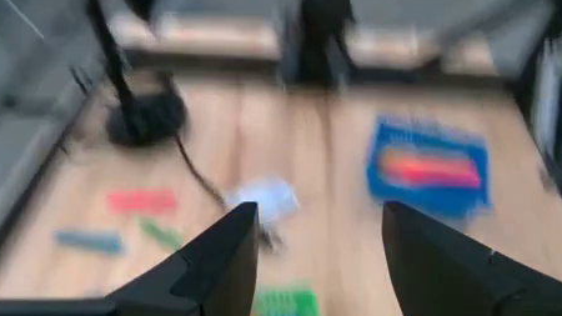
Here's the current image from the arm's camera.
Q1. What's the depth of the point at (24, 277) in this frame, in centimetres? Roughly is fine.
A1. 46 cm or so.

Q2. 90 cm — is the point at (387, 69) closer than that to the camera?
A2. Yes

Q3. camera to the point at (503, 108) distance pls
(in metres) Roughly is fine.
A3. 0.69 m from the camera.

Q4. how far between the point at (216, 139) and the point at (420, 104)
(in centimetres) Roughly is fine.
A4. Best guess: 35 cm.

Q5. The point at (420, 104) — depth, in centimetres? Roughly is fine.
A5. It's roughly 69 cm from the lens.

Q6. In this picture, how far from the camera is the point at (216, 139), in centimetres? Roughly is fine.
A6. I'd say 62 cm.

